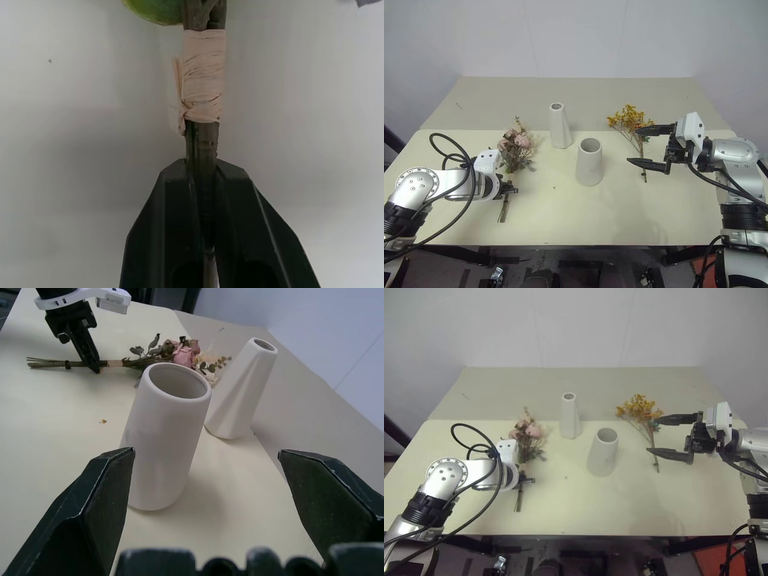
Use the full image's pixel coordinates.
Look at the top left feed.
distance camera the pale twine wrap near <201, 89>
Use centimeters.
8.4cm.
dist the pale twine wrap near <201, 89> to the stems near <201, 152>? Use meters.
0.016m.
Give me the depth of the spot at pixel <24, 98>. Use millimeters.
98mm.
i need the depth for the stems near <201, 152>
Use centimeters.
8.6cm.
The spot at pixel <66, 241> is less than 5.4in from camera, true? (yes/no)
Yes.
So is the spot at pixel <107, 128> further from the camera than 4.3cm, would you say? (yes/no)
Yes.
